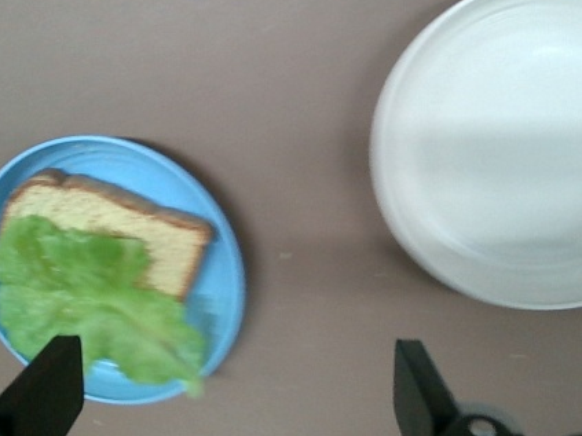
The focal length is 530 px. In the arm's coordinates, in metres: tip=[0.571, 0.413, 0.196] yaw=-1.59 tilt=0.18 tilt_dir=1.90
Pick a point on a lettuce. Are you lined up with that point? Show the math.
Lettuce: pixel (84, 299)
Going straight down, the gripper lands at: (308, 195)
Error right in the image ≈ -0.149 m
Error up in the image ≈ -0.067 m
Image right, in the arm's axes = (cos(yaw), sin(yaw)) = (cos(-1.59), sin(-1.59)) = (-0.019, -1.000)
Image up, in the arm's axes = (-sin(yaw), cos(yaw)) = (1.000, -0.019)
Move = error right × image right + error up × image up = -0.149 × (-0.019, -1.000) + (-0.067) × (1.000, -0.019) = (-0.064, 0.150) m
Target = tip + move = (0.571, 0.413) + (-0.064, 0.150) = (0.507, 0.563) m
Distance to move = √((-0.064)² + 0.150²) = 0.163 m
Lined up (within 0.02 m)? 0.163 ≥ 0.02, so no
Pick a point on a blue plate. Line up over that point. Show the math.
Blue plate: pixel (226, 293)
Going straight down, the gripper lands at: (308, 195)
Error right in the image ≈ -0.055 m
Error up in the image ≈ -0.066 m
Image right, in the arm's axes = (cos(yaw), sin(yaw)) = (cos(-1.59), sin(-1.59)) = (-0.019, -1.000)
Image up, in the arm's axes = (-sin(yaw), cos(yaw)) = (1.000, -0.019)
Move = error right × image right + error up × image up = -0.055 × (-0.019, -1.000) + (-0.066) × (1.000, -0.019) = (-0.065, 0.056) m
Target = tip + move = (0.571, 0.413) + (-0.065, 0.056) = (0.506, 0.469) m
Distance to move = √((-0.065)² + 0.056²) = 0.086 m
Lined up before moving (within 0.02 m)? 0.086 ≥ 0.02, so no
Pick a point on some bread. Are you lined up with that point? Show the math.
Bread: pixel (132, 224)
Going straight down, the gripper lands at: (308, 195)
Error right in the image ≈ -0.116 m
Error up in the image ≈ -0.017 m
Image right, in the arm's axes = (cos(yaw), sin(yaw)) = (cos(-1.59), sin(-1.59)) = (-0.019, -1.000)
Image up, in the arm's axes = (-sin(yaw), cos(yaw)) = (1.000, -0.019)
Move = error right × image right + error up × image up = -0.116 × (-0.019, -1.000) + (-0.017) × (1.000, -0.019) = (-0.015, 0.116) m
Target = tip + move = (0.571, 0.413) + (-0.015, 0.116) = (0.556, 0.529) m
Distance to move = √((-0.015)² + 0.116²) = 0.117 m
Lined up (within 0.02 m)? 0.117 ≥ 0.02, so no
